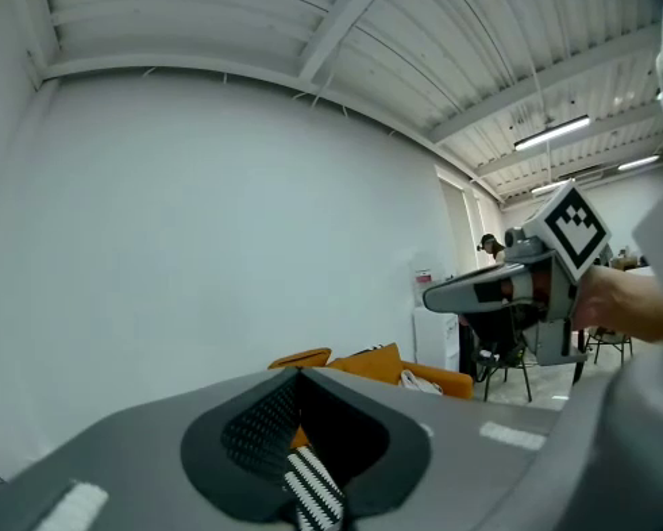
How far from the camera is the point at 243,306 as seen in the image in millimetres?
1046

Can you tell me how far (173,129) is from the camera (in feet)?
3.051

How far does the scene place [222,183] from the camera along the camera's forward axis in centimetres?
108.1

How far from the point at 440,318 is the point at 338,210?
123.4 centimetres

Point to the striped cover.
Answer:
(313,496)

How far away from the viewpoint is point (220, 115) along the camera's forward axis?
44.26 inches

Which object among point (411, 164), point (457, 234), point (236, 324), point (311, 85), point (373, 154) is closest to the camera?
point (236, 324)

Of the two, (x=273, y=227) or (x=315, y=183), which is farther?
(x=315, y=183)

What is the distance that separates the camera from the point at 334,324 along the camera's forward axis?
1.360 metres

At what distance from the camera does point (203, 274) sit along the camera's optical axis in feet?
3.118

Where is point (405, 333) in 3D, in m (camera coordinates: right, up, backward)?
(0.686, -0.609, -1.778)

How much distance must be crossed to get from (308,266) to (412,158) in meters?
2.195

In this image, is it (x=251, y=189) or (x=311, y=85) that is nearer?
(x=251, y=189)

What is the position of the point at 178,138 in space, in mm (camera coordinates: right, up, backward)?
(-922, 811, -947)

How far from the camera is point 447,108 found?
209.6 centimetres

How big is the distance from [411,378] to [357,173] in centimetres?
168.6

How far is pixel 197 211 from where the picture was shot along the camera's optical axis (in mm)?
979

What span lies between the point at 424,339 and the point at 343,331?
0.850m
